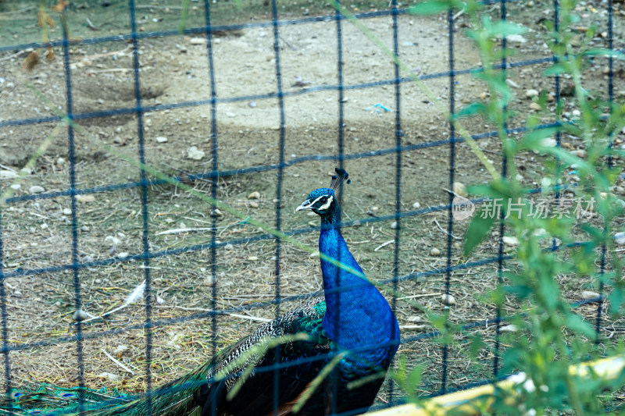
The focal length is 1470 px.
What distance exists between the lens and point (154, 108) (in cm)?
361

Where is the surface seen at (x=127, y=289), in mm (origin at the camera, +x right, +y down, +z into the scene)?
(-995, 442, 7926)

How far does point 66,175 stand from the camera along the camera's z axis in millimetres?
9906

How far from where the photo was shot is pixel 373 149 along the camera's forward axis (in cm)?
1019

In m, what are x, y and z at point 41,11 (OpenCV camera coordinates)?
(-0.53, -0.39, 2.88)

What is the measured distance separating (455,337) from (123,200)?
328cm

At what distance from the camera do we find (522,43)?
42.6 feet

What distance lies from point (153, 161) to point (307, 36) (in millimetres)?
4277

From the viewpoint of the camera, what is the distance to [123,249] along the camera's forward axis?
28.1 ft

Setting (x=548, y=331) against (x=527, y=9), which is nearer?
(x=548, y=331)

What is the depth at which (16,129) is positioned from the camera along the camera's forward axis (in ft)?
34.5

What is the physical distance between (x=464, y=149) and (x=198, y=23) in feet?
16.2

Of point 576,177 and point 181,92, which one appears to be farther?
point 181,92

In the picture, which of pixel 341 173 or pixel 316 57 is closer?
pixel 341 173

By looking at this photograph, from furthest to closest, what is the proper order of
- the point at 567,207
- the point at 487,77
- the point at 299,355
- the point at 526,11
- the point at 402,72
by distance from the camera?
the point at 526,11
the point at 402,72
the point at 567,207
the point at 299,355
the point at 487,77

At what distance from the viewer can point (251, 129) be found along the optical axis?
35.4 ft

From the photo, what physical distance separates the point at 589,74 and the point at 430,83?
1283 millimetres

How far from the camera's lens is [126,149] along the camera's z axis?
34.0ft

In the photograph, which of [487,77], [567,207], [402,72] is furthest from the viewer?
[402,72]

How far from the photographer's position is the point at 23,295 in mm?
7715

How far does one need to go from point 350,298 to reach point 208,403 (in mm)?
663

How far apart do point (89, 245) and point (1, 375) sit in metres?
2.27

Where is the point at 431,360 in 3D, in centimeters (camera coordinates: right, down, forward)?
(55, 71, 679)
